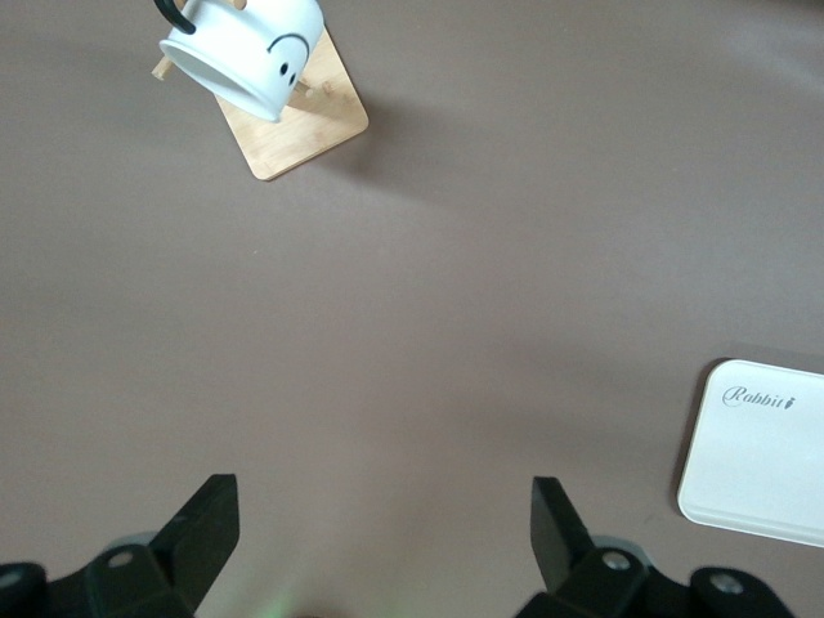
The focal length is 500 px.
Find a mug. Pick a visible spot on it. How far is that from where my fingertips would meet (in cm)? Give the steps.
Where the fingertips would meet: at (384, 503), depth ≈ 16.4 cm
Mug: at (247, 54), depth ≈ 33.4 cm
Forward = object depth − fingertip depth = 33.4 − 16.4 = 17.0 cm
Right of the fingertips ≈ -10.3 cm
Down from the fingertips ≈ -23.8 cm
Straight-line distance = √(forward² + right² + down²) = √(17.0² + (-10.3)² + (-23.8)²) = 31.0 cm
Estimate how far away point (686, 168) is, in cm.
60.6
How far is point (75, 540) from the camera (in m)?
0.703
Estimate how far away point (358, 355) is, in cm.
65.3
